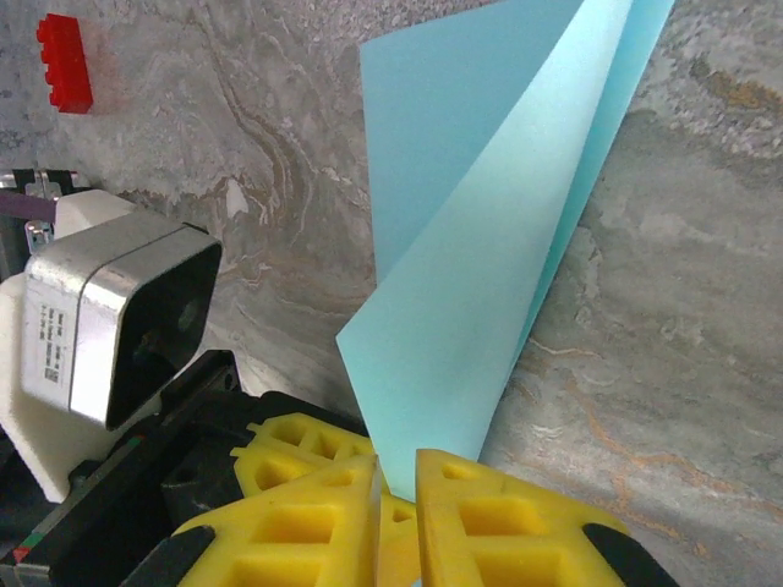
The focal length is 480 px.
I can touch the small red block with my fingertips by moving 248 millimetres left, 78 millimetres up and 331 millimetres forward.
The range from the camera to the paper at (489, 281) is 113 millimetres.
Horizontally, the paper is offset from the gripper to the right.
To line the gripper up with the paper in its own frame, it must move 26 millimetres up.
